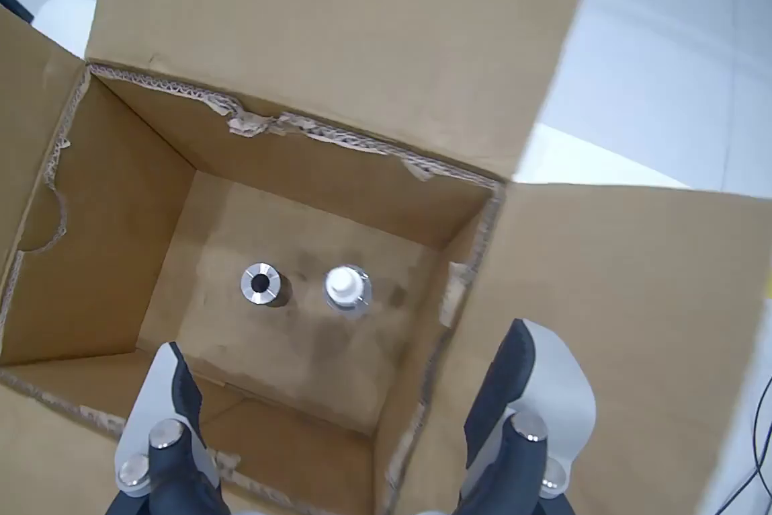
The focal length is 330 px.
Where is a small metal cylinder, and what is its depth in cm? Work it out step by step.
Location: (261, 284)
Edge pixels: (254, 304), (277, 270)
Size in pixels = sqrt((277 - 254)^2 + (304 - 270)^2) = 41 px
True size: about 3.8 cm
Distance from the camera = focal length * true size / size in pixels = 330 * 3.8 / 41 = 30.6 cm
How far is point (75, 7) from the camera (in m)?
0.396
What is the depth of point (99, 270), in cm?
29.1
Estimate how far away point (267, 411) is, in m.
0.330
